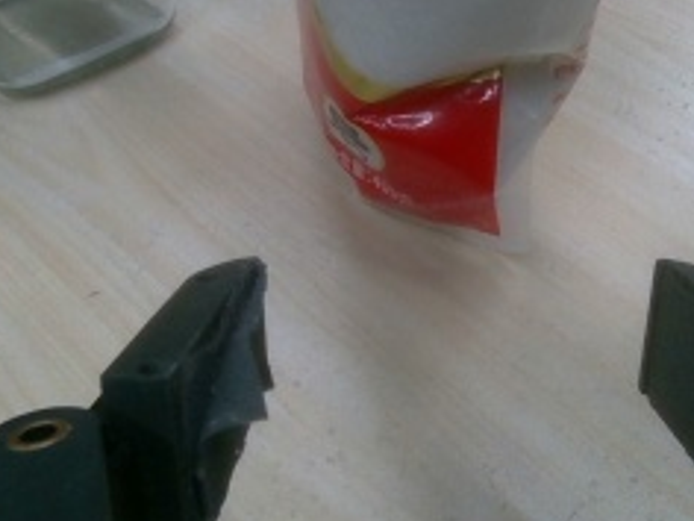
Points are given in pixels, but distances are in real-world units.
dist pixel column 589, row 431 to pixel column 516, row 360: 25 millimetres
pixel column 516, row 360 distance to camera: 163 millimetres
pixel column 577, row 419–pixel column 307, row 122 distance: 128 millimetres
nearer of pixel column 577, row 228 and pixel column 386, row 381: pixel column 386, row 381
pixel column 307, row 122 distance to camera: 218 millimetres
